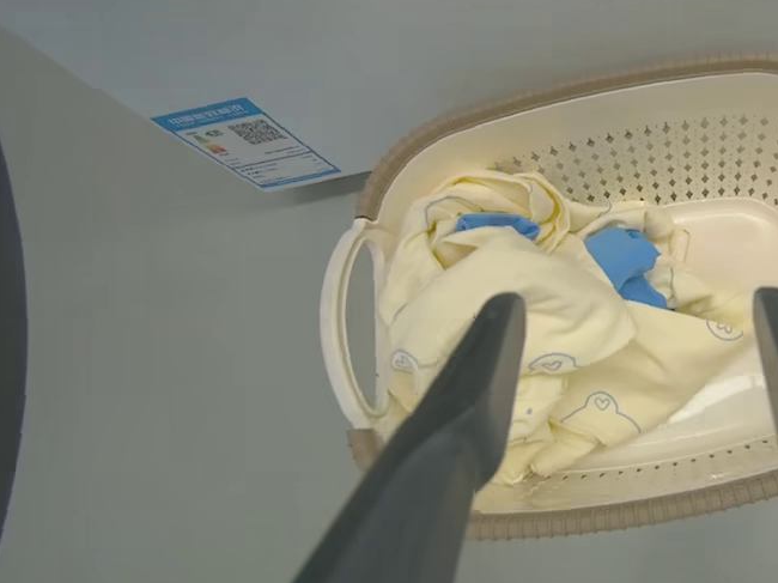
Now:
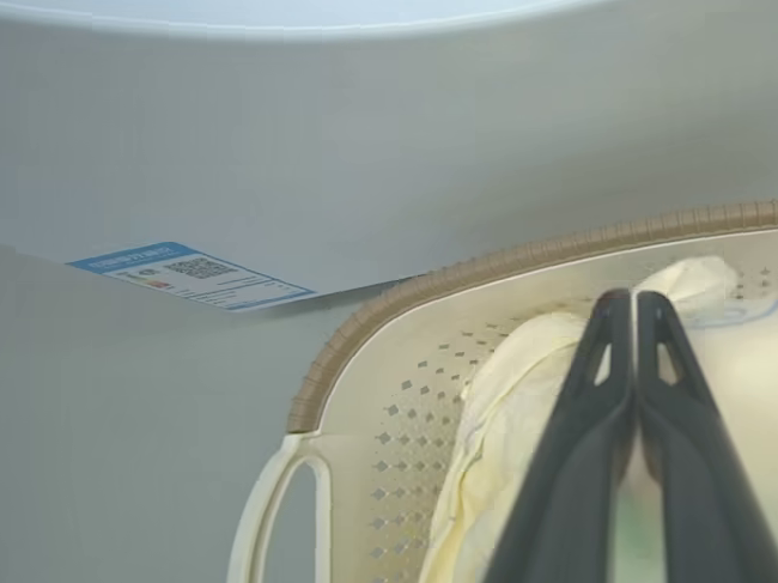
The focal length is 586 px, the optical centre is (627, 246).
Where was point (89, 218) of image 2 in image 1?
[183, 65]
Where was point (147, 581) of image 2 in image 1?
[176, 427]
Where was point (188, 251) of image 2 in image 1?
[254, 111]
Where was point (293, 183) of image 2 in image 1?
[361, 46]
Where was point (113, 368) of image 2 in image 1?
[138, 249]
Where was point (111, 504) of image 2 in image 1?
[139, 365]
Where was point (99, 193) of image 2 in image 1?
[203, 38]
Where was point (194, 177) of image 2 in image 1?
[285, 30]
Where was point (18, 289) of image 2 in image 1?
[36, 184]
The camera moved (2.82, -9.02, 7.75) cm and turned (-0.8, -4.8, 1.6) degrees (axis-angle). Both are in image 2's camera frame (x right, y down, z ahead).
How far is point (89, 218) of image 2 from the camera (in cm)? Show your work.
In image 1: (183, 65)
Lens distortion: too large to triangulate
Depth by eye ≈ 27.6 cm
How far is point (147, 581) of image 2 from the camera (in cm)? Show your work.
In image 1: (176, 427)
Lens distortion: too large to triangulate
Depth by eye ≈ 39.0 cm
